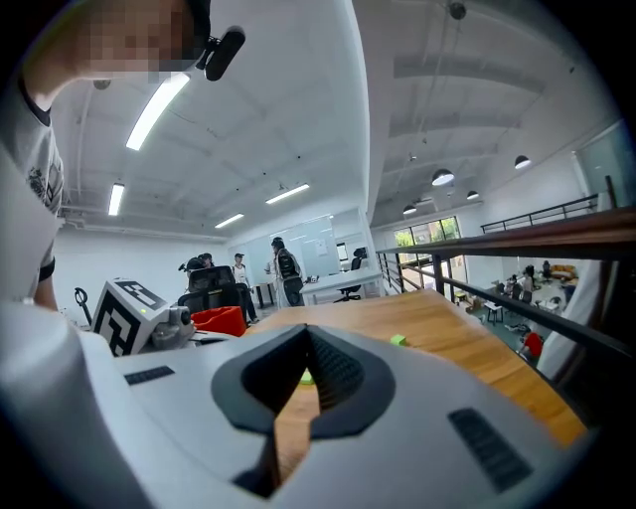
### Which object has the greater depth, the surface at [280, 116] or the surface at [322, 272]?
The surface at [322, 272]

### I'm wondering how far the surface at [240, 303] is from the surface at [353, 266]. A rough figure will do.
About 2.3 meters

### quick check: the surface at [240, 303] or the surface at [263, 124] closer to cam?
The surface at [240, 303]

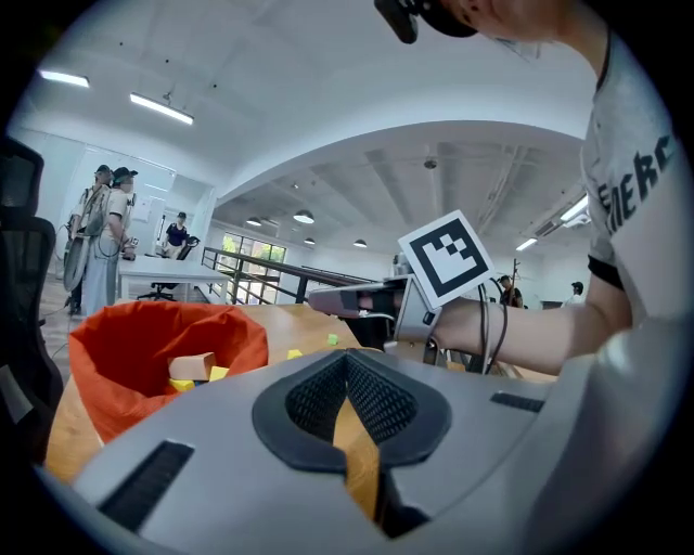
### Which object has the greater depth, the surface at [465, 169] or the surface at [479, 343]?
The surface at [465, 169]

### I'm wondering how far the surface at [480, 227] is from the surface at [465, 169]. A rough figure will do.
About 2.4 meters

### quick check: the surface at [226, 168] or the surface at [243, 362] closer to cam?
The surface at [243, 362]

